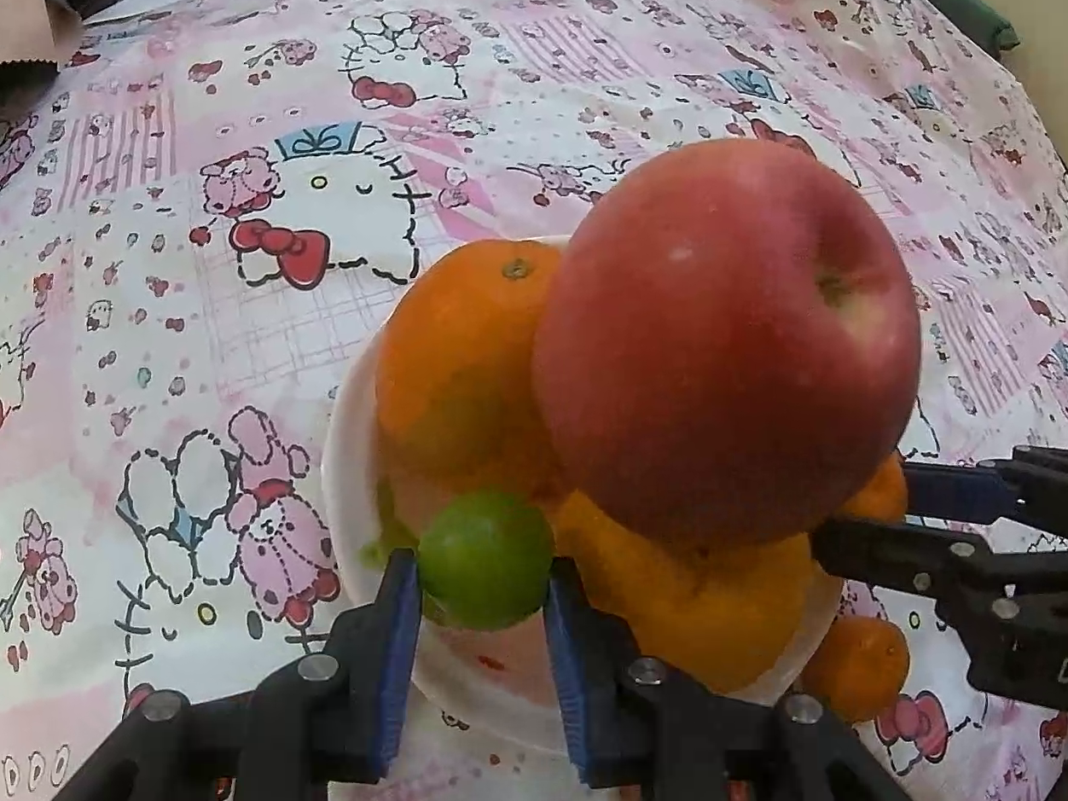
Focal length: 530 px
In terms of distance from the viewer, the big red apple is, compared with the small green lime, closer.
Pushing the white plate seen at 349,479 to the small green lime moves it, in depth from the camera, closer
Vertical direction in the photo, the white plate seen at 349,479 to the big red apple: up.
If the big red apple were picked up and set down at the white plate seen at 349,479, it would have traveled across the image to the left.
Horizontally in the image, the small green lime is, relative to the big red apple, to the left.
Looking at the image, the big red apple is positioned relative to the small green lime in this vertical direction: up.
